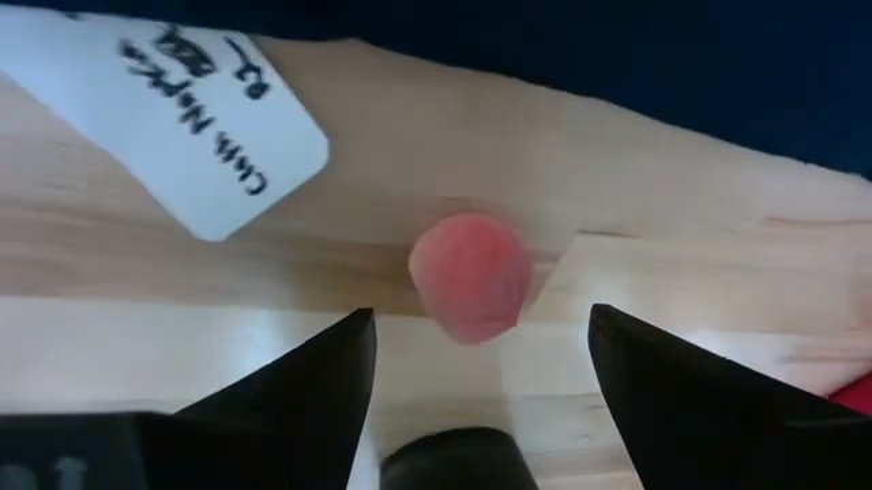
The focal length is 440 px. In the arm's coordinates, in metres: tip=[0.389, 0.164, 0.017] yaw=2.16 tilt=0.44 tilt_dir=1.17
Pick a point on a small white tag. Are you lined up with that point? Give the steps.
Small white tag: pixel (170, 93)
Going straight down, the gripper lands at: (481, 326)
Offset right in the image ~ -0.055 m
Offset up in the image ~ 0.057 m
Image right, in the arm's axes = (cos(yaw), sin(yaw)) = (cos(2.16), sin(2.16)) = (-0.556, 0.831)
Image up, in the arm's axes = (-sin(yaw), cos(yaw)) = (-0.831, -0.556)
Move = offset right * image right + offset up * image up = -0.055 * (-0.556, 0.831) + 0.057 * (-0.831, -0.556) = (-0.017, -0.077) m
Target = tip + move = (0.389, 0.164) + (-0.017, -0.077) = (0.372, 0.087) m
Distance to move = sqrt((-0.017)**2 + (-0.077)**2) = 0.079 m
Lined up (within 0.02 m)? 0.079 >= 0.02, so no
